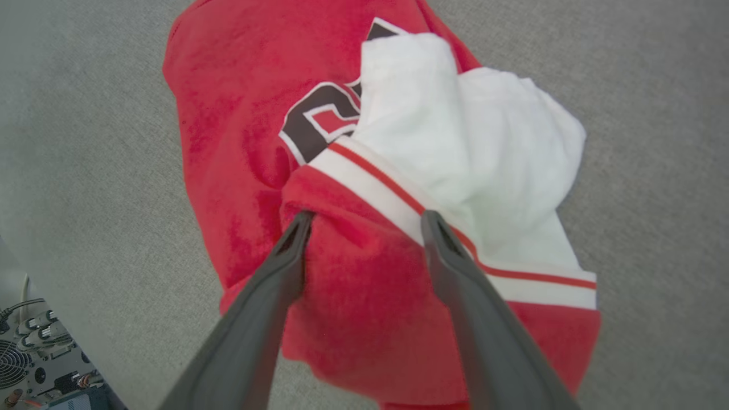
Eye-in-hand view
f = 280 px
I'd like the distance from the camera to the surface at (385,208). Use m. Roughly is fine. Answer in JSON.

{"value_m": 0.10}

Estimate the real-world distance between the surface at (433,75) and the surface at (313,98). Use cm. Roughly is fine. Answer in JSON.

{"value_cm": 5}

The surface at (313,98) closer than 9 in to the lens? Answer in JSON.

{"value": true}

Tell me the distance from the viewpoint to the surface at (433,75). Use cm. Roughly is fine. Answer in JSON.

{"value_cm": 10}

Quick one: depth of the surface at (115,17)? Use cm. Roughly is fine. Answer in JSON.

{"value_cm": 21}

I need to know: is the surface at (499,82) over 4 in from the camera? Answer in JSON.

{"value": true}

